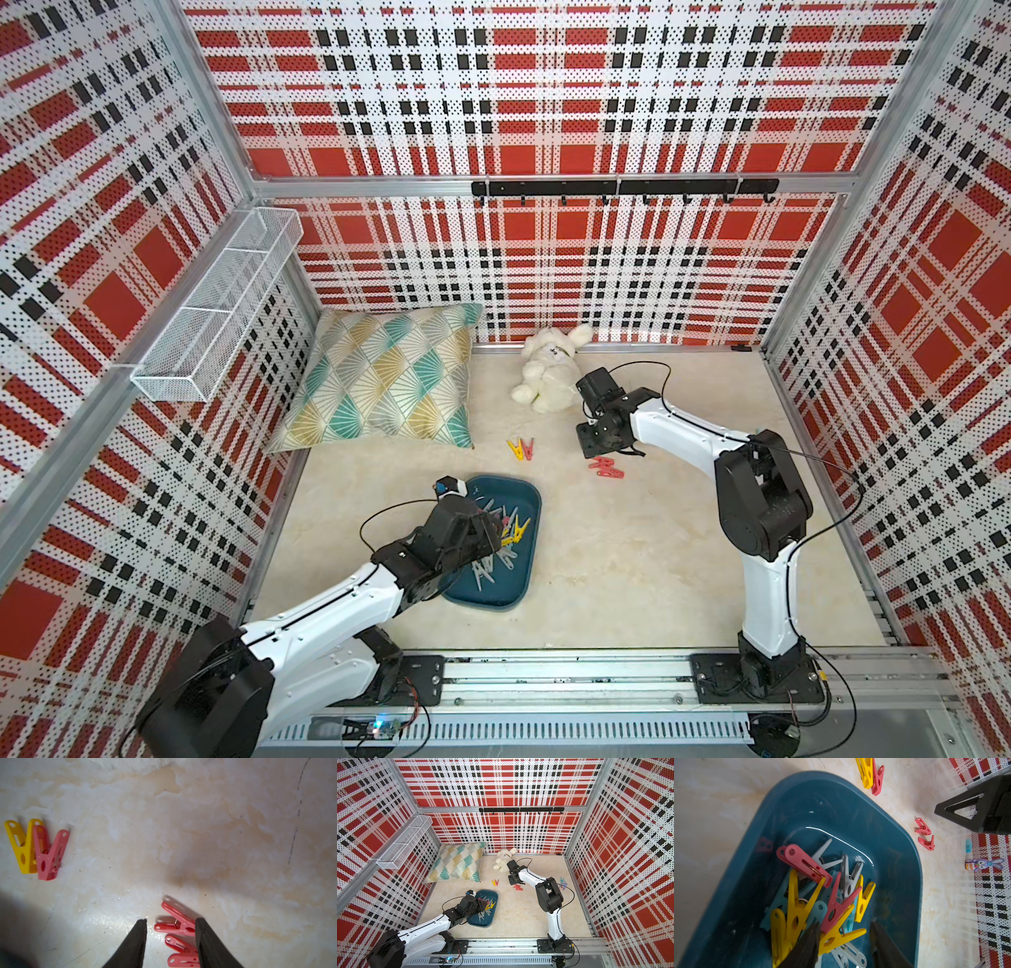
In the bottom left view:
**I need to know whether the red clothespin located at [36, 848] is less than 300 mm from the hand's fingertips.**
Yes

